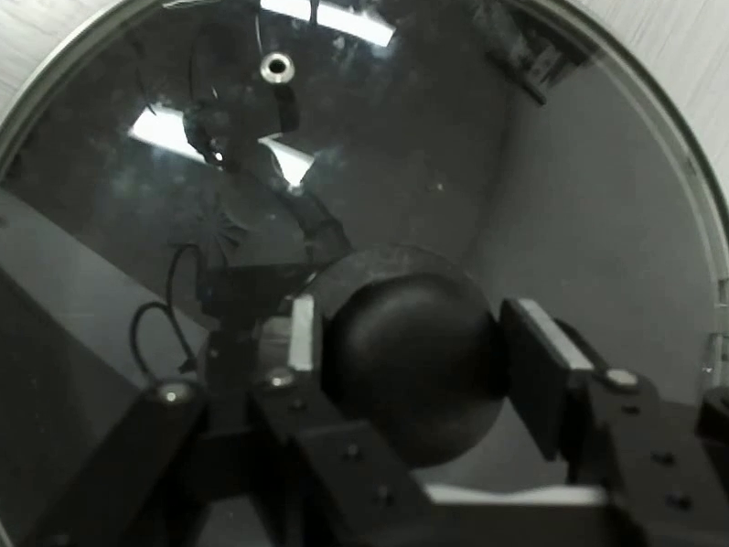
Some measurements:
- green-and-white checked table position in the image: not in frame
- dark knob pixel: [417, 365]
